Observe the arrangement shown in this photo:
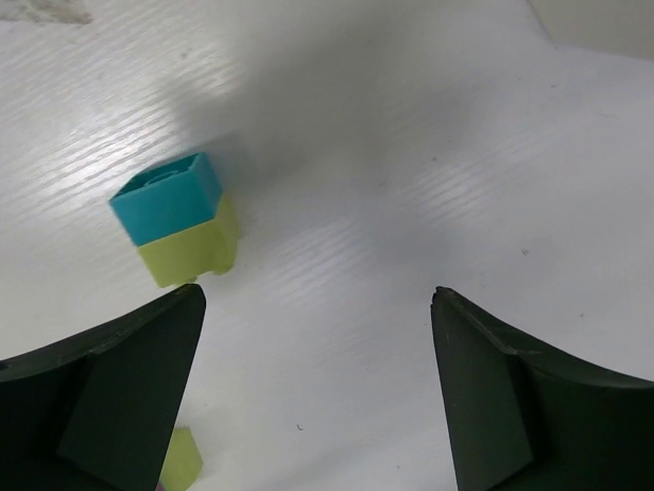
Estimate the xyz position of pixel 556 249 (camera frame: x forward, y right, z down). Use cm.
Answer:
(21.5, 11.9, 0.2)

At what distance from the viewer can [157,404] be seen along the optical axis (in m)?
0.112

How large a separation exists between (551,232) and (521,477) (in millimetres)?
163

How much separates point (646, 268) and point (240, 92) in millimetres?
233

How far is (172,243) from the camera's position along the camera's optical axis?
0.152 metres

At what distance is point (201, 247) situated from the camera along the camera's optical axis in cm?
15.4

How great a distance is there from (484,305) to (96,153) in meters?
0.199

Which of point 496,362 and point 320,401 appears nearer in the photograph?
point 496,362

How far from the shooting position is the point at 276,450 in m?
0.248

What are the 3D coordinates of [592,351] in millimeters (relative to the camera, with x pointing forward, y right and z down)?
(250, 162, 64)

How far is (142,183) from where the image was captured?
15.8 cm

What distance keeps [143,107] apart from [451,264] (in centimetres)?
15.6

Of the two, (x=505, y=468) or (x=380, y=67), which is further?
(x=380, y=67)

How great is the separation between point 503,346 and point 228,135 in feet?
0.428

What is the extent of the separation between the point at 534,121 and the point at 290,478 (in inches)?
9.64

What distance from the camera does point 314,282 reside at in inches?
8.02

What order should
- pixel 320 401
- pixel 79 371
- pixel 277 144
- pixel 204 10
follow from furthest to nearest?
1. pixel 320 401
2. pixel 277 144
3. pixel 204 10
4. pixel 79 371

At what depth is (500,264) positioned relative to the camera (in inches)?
8.44

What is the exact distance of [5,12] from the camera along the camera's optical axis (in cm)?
14.3

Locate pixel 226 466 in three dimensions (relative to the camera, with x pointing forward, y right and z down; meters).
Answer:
(0.248, -0.060, 0.133)

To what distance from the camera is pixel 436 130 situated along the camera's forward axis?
18.1 centimetres

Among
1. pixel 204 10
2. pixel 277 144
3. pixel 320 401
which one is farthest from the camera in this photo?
pixel 320 401
